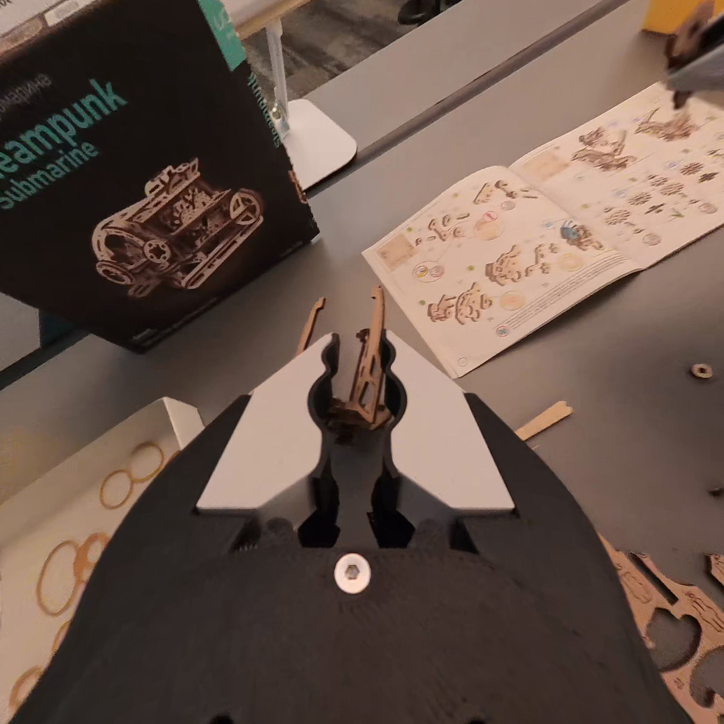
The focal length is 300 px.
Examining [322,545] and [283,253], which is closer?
[322,545]

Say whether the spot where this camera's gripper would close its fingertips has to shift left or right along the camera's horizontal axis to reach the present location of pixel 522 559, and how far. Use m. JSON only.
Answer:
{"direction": "right", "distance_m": 0.030}

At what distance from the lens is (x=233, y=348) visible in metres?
0.259

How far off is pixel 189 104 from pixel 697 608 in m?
0.359

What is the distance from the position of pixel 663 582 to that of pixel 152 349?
37.8cm

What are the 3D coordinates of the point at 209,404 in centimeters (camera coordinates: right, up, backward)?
(-12.2, -3.4, -24.2)

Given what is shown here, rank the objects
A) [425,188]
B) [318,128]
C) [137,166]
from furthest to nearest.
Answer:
1. [318,128]
2. [425,188]
3. [137,166]

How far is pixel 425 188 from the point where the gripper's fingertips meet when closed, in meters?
0.206

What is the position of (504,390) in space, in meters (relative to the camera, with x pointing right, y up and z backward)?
(0.093, -0.019, -0.198)

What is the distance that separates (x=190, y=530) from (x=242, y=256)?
243 millimetres

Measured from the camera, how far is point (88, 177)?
0.168m

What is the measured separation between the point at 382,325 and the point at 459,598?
0.128 m

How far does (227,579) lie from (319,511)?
0.492 feet

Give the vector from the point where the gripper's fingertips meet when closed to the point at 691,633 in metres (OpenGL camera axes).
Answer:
(0.151, -0.138, 0.015)

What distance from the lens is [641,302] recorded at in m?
0.201

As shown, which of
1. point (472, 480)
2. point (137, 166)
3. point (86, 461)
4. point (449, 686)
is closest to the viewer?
point (449, 686)

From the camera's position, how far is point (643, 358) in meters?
0.188

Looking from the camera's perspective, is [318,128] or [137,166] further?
[318,128]

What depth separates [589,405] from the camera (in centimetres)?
18.4

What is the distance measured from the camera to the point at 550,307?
200mm

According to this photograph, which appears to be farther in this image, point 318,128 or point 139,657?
point 318,128

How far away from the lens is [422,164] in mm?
297

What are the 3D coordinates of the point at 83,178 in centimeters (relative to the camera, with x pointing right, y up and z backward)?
(-15.3, 10.1, -16.8)

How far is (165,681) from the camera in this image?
0.040m

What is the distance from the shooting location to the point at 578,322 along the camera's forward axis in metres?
0.205

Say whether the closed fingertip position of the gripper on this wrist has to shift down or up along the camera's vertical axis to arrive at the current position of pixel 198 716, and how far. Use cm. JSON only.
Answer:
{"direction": "down", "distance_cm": 5.8}

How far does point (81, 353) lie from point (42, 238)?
16.0cm
